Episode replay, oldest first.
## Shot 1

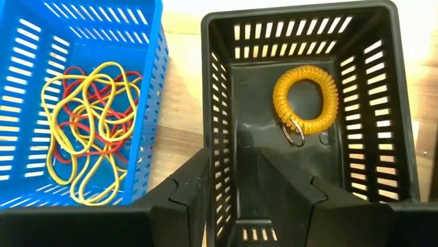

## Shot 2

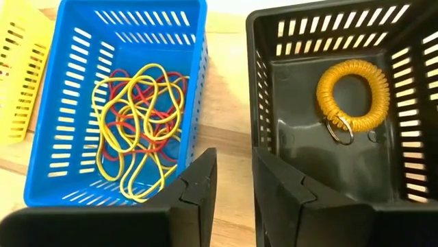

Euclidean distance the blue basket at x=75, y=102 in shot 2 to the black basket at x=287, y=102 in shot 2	16.9 centimeters
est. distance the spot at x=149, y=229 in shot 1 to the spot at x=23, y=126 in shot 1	19.2 centimeters
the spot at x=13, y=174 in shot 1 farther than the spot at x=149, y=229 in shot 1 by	12.9 centimeters
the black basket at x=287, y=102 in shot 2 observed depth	17.5 centimeters
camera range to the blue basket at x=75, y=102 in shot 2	17.8 centimeters
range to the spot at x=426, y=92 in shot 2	13.2 centimeters
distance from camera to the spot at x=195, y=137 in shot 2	18.8 centimeters
